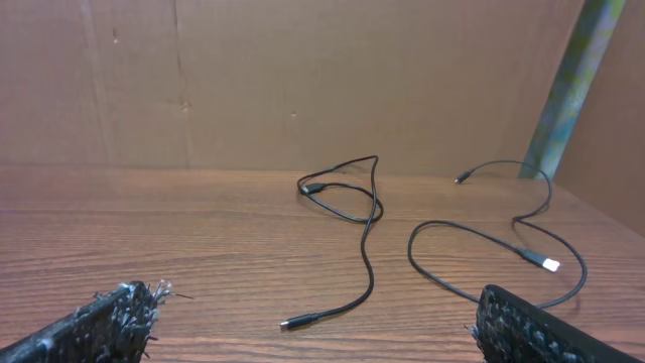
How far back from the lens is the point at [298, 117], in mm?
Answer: 597 millimetres.
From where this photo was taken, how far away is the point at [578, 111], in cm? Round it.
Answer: 61 centimetres.
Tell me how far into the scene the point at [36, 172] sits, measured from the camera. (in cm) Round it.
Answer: 56 centimetres.
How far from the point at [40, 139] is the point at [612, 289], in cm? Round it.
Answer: 90 centimetres.
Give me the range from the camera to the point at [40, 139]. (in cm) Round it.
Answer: 58 centimetres.
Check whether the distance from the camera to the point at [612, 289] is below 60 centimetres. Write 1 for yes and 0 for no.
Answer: 1
